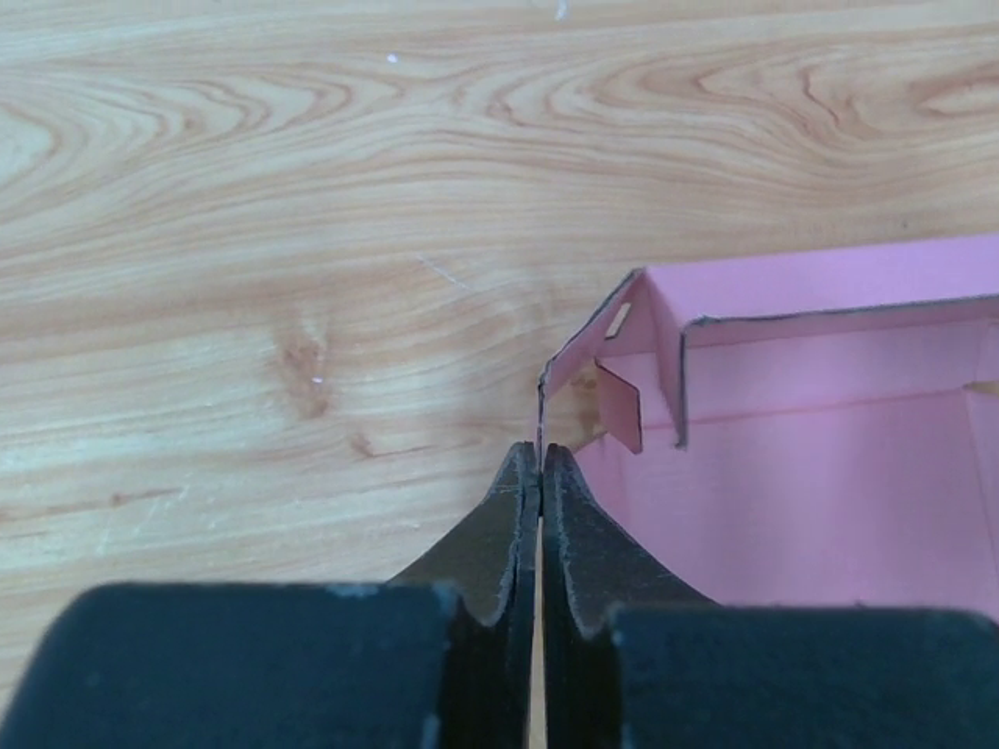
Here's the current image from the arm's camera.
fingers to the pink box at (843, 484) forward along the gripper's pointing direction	1.1 inches
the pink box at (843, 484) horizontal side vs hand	right
